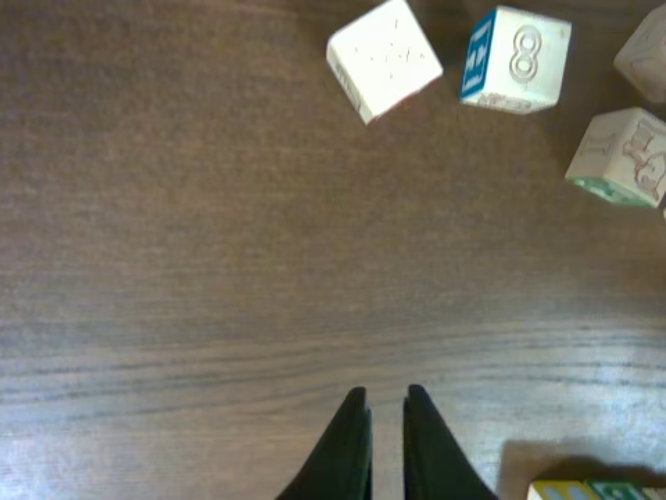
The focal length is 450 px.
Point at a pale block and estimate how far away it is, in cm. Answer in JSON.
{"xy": [518, 49], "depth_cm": 16.7}
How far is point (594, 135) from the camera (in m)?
0.199
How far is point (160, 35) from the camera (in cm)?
17.4
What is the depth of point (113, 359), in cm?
18.7
